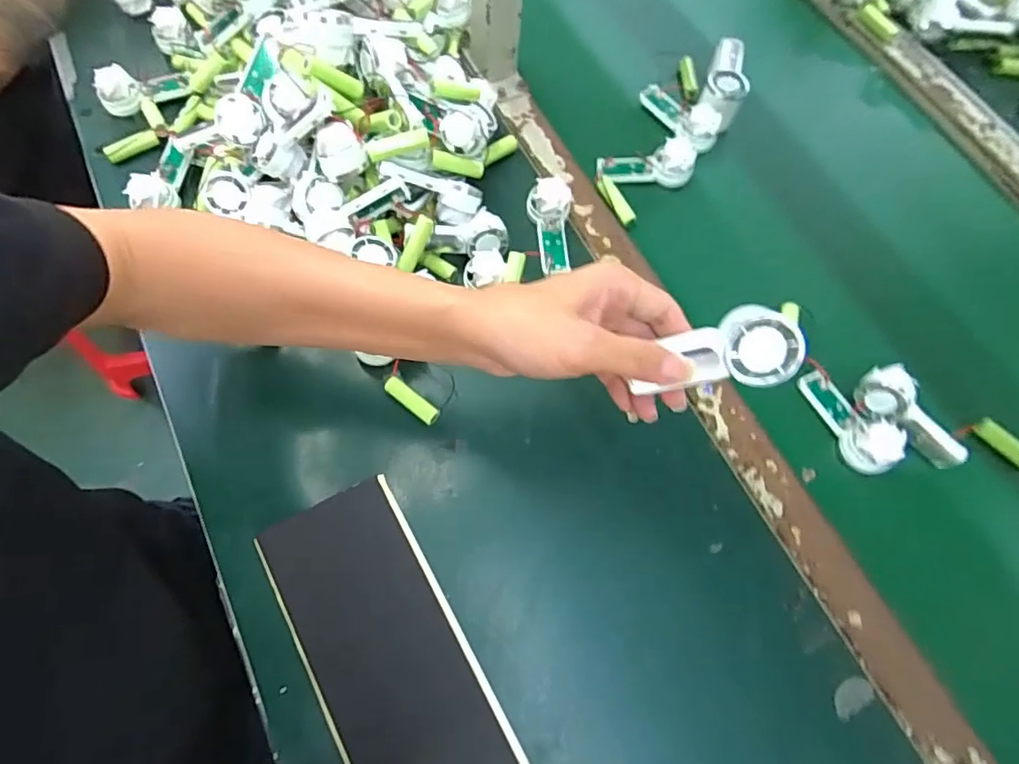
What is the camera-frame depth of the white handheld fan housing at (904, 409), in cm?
44.4
